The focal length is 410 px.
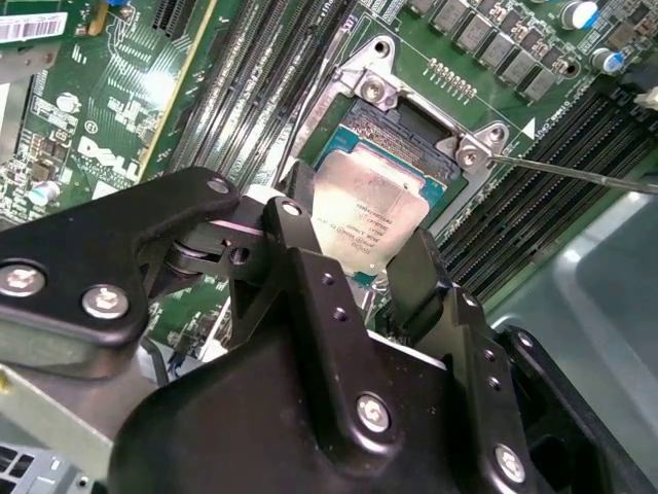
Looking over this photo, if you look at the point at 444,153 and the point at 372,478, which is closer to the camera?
the point at 372,478

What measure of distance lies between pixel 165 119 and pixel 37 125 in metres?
0.078

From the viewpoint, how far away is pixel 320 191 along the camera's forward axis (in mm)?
148

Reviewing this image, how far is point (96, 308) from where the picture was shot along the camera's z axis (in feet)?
0.204

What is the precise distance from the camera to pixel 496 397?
8.3 cm

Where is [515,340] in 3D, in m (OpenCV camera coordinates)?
(0.054, 0.028, 0.116)

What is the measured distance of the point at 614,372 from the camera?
142 millimetres

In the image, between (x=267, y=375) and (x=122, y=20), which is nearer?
(x=267, y=375)

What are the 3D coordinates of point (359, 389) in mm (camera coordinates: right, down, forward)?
(5, 24, 66)

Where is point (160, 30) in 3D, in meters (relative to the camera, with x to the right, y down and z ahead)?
(-0.057, -0.073, 0.138)

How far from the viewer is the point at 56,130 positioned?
168 mm

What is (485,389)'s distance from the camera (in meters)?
0.084

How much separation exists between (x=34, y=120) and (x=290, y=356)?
16.2cm

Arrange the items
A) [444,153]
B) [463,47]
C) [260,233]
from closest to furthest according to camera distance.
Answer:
[260,233], [463,47], [444,153]

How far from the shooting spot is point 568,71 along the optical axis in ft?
0.482

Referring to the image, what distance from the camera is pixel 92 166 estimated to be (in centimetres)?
17.6

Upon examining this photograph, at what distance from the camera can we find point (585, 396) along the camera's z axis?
0.480 feet

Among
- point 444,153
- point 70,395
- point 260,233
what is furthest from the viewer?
point 444,153

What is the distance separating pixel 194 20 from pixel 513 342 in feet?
0.492

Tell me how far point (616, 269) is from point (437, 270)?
0.281 feet

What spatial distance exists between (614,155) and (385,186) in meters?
0.095

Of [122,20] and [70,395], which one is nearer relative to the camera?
[70,395]

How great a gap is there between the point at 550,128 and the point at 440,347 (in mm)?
105
